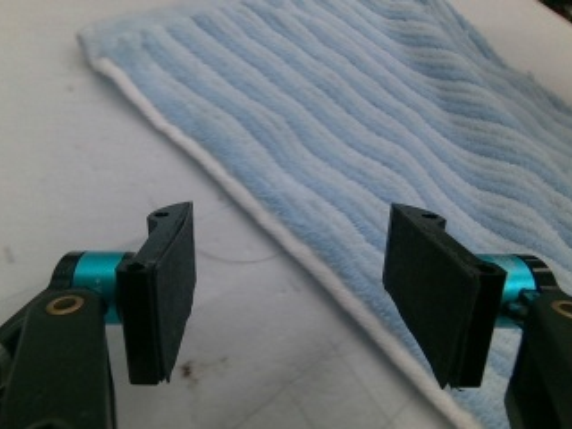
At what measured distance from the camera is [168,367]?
0.073 m

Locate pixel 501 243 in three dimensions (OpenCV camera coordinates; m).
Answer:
(0.087, 0.012, 0.165)

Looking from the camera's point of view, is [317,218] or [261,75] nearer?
[317,218]

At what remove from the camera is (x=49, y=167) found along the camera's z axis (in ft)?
0.390

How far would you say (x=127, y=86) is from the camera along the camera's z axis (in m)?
0.147

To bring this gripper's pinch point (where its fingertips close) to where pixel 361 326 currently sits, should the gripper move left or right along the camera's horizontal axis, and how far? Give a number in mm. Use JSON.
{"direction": "right", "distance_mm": 24}

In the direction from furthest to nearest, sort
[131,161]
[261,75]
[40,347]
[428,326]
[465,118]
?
[465,118], [261,75], [131,161], [428,326], [40,347]

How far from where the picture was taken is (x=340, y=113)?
0.182 meters

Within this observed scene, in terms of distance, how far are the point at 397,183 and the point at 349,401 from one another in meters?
0.093

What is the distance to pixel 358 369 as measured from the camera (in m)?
0.117

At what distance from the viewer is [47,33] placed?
15.4 centimetres

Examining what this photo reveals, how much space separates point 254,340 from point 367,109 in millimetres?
127

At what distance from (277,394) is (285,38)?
167 millimetres

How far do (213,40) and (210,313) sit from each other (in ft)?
0.421

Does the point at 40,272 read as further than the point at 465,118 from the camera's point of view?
No

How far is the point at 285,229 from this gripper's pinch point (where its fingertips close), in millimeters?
22

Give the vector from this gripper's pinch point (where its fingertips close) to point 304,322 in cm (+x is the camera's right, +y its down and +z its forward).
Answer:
(0.5, 2.5, 0.5)

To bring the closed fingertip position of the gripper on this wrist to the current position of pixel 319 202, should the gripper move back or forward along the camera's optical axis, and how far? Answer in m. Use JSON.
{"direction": "forward", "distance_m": 0.033}

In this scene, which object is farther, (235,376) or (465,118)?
(465,118)

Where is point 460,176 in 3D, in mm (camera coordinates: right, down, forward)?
(80, -18, 185)

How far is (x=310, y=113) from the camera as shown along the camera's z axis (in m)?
0.175

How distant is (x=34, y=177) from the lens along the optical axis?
0.377 feet

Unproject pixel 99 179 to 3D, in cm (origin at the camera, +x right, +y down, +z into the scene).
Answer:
(-6.1, -1.1, 12.3)

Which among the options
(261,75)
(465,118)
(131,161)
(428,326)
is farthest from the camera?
(465,118)

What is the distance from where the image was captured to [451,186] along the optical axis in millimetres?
178

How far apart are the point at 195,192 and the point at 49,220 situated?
0.047 meters

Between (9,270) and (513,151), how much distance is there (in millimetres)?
220
